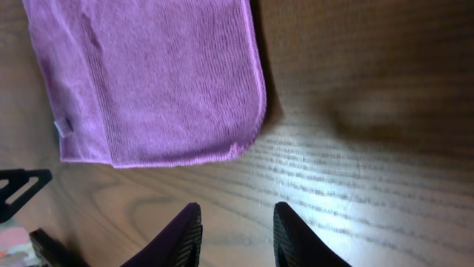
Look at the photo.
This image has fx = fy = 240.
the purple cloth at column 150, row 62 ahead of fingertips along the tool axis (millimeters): 112
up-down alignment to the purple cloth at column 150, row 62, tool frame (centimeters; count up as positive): 4.4
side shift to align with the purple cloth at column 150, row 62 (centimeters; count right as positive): -6.3
